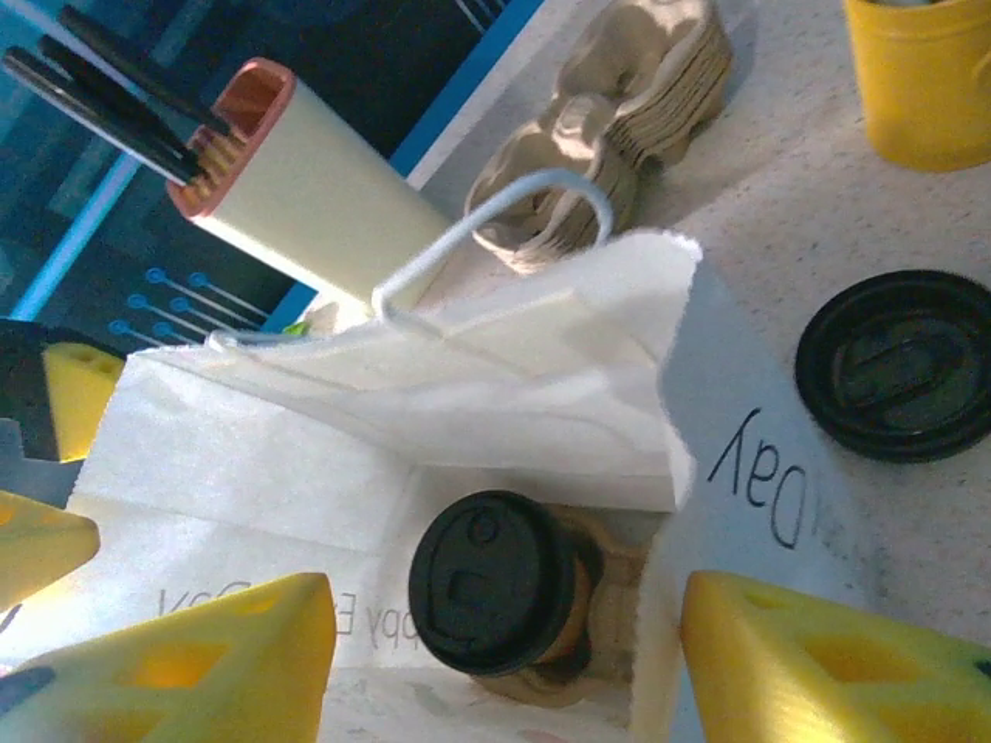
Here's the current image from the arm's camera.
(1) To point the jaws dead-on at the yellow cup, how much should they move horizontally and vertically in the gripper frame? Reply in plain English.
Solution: Roughly 19.5 cm right and 8.2 cm up.
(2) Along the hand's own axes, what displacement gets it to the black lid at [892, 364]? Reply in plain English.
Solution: Shift 19.0 cm right, 5.2 cm down and 19.9 cm forward.
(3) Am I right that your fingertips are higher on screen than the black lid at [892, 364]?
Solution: No.
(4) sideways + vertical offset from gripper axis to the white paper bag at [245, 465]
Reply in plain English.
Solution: Shift 9.7 cm left and 5.8 cm down.
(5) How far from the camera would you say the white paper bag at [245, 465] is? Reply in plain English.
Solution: Roughly 22.8 cm from the viewpoint.
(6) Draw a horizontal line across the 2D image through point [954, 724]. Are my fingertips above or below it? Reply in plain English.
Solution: In the 2D image, the fingertips are above point [954, 724].
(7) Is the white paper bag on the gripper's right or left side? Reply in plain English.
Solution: Looks like left.
